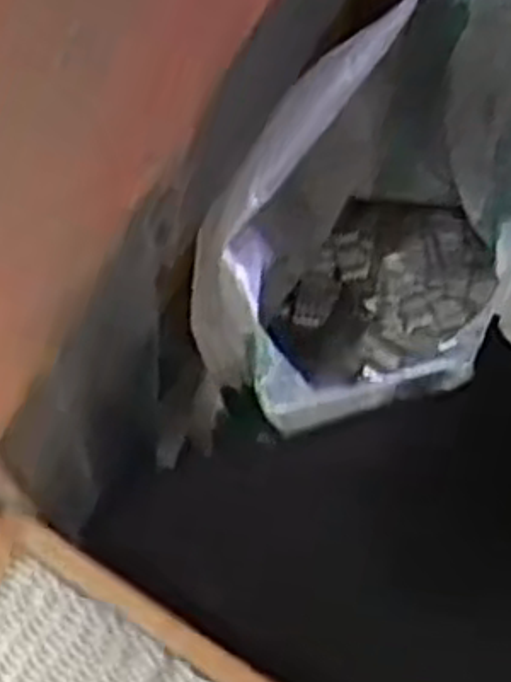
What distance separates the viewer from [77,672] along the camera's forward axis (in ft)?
1.492

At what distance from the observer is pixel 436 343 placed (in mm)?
959

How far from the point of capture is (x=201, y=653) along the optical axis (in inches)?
18.44

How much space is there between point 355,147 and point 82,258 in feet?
1.741

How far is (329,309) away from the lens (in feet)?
3.071

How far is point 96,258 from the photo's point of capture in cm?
32.1

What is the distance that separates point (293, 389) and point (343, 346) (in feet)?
1.000

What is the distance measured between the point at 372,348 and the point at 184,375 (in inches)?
6.22

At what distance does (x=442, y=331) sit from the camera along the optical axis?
95.7 centimetres

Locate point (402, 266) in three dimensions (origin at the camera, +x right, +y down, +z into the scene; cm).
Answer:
(12.1, -6.0, 94.9)

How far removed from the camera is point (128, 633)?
1.515 ft

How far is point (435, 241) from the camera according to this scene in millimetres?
981

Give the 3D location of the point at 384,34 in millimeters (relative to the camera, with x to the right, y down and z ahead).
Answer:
(76, -182, 700)

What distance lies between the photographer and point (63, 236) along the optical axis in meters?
0.323

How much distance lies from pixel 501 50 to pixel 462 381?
0.238 m

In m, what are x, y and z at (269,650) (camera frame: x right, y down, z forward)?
(0.008, 0.161, 0.570)
